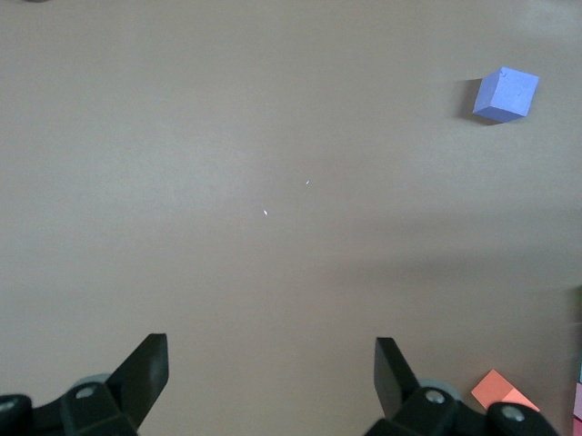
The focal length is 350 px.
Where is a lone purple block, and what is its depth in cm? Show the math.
Pixel: (506, 94)
Opposite edges: (479, 86), (530, 103)
Apparent span = √((530 - 479)² + (103 - 86)²) = 54 px
Real span ≈ 8.2 cm
Depth = focal length · real span / apparent span = 350 · 8.2 / 54 = 53.1 cm
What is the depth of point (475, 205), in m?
0.61
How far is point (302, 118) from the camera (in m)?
0.60
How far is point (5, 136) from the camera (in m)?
0.60
